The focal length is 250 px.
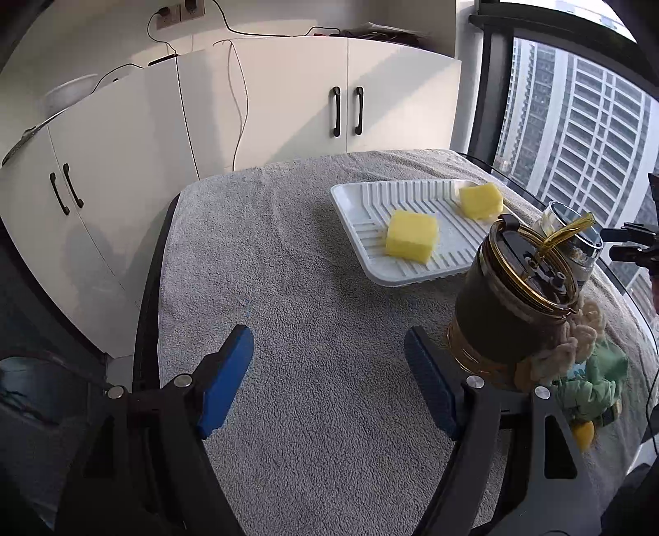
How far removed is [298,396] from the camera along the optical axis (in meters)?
0.177

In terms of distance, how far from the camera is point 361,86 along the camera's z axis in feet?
1.665

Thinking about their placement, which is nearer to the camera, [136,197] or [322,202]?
[322,202]

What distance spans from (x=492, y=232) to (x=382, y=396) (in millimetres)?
144

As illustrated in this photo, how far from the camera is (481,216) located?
0.335 meters

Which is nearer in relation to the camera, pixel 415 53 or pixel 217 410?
pixel 217 410

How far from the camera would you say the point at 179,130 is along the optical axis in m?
0.435

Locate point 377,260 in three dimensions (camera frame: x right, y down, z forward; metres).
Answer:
(0.056, -0.004, 0.281)

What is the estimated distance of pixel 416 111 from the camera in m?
0.594

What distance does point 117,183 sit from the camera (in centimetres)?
43.7

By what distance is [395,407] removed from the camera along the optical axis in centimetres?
16.8

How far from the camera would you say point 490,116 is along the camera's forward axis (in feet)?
1.935

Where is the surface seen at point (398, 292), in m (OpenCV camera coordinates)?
(0.072, 0.029, 0.251)

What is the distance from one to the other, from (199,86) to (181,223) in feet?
1.029

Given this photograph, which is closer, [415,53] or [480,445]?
[480,445]

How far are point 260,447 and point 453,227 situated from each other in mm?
347

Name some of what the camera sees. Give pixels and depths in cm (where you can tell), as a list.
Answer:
- straw (564, 234)
- white ribbed tray (350, 198): 36.1 cm

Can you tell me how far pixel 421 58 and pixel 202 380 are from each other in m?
0.774
